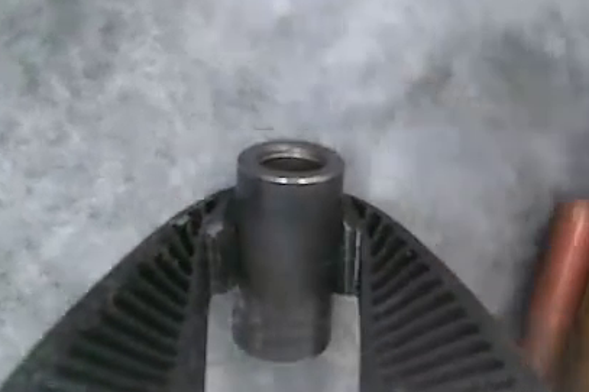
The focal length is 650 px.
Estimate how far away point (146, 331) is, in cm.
9.0
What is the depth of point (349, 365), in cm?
13.2
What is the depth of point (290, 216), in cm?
10.5
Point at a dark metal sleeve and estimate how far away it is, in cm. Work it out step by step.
Location: (285, 209)
Endpoints: (282, 361), (287, 142)
Size in pixels = sqrt((287 - 282)**2 + (361 - 142)**2) = 219 px
Physical size ~ 3.8 cm
Depth = focal length * physical size / size in pixels = 650 * 3.8 / 219 = 11.3 cm
